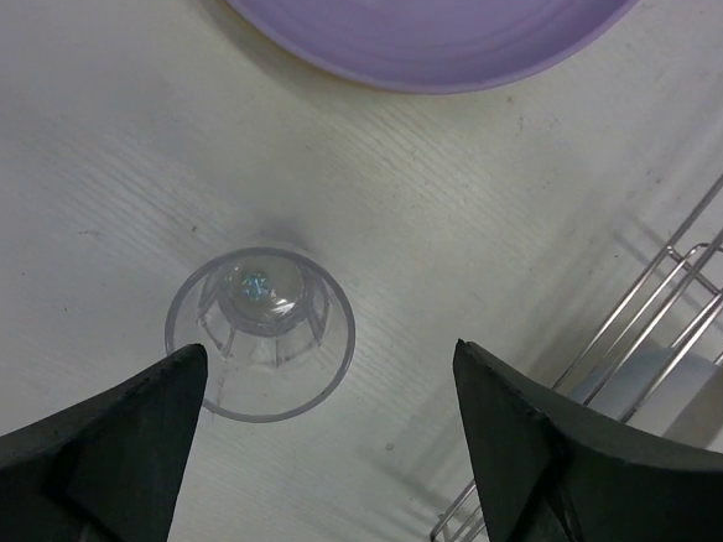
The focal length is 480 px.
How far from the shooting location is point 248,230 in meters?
0.227

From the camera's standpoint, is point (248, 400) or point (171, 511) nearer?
point (171, 511)

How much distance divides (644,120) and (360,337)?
0.183m

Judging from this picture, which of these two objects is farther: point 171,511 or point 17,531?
point 171,511

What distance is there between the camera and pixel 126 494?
95mm

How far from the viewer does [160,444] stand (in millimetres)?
112

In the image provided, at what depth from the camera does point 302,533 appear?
0.883 feet

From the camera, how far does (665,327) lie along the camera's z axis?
0.276 meters

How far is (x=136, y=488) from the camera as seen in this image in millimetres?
99

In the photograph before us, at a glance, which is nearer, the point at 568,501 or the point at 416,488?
the point at 568,501

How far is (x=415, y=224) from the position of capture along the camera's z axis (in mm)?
239

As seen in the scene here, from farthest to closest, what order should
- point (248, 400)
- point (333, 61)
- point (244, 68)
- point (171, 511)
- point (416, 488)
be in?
point (416, 488) → point (248, 400) → point (244, 68) → point (333, 61) → point (171, 511)

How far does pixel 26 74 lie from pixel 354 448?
23.3cm

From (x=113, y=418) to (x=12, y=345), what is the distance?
0.572 ft

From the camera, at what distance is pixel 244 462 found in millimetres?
253

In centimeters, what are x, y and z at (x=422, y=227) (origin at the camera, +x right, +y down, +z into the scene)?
(3.0, -2.2, 24.0)

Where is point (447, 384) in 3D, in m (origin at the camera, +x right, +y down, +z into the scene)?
(0.047, 0.062, 0.262)

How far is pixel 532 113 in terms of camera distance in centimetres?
23.5

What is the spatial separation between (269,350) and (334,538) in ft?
0.399

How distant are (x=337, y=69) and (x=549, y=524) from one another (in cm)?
15.8

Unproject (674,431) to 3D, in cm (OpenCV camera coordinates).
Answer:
(10.6, 5.4, 16.1)

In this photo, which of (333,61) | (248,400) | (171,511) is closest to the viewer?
(171,511)

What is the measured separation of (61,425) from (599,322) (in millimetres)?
261
